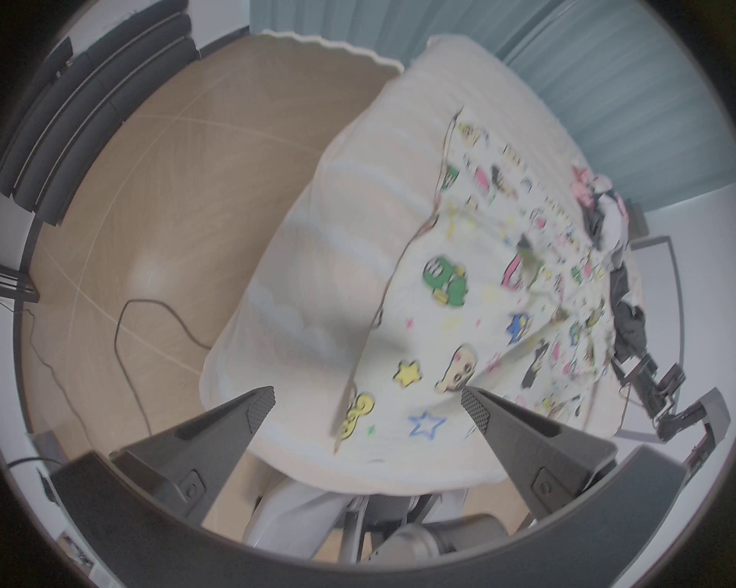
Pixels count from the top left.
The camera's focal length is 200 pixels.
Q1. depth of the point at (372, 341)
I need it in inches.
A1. around 5.7 inches

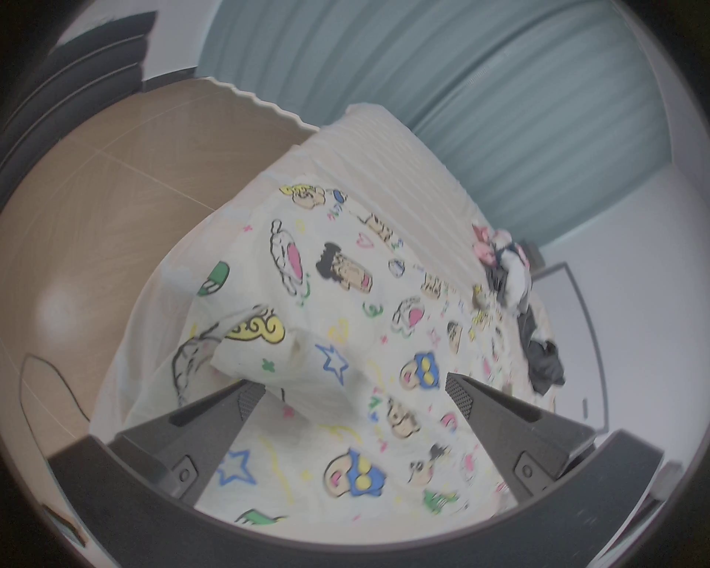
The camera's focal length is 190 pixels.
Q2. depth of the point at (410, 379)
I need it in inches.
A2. around 6.8 inches

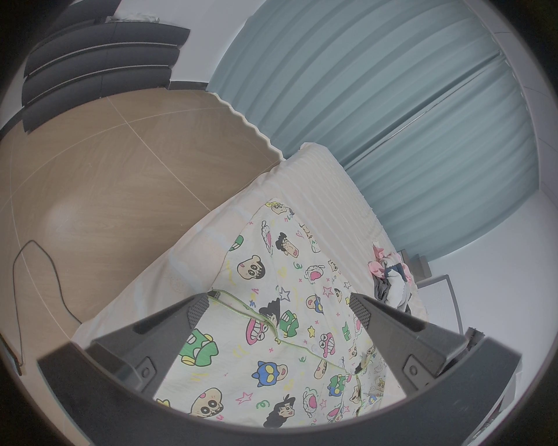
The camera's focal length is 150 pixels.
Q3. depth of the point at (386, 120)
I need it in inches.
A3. around 35.2 inches

